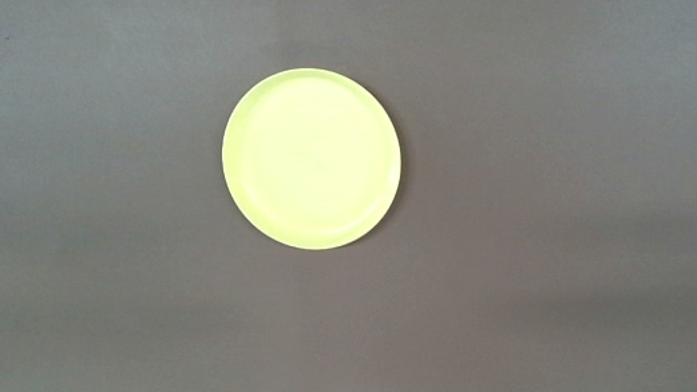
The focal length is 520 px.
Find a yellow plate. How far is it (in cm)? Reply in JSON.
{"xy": [309, 145], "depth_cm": 54.3}
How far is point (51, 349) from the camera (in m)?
0.628
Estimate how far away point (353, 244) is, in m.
0.575
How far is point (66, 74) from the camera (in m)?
0.531
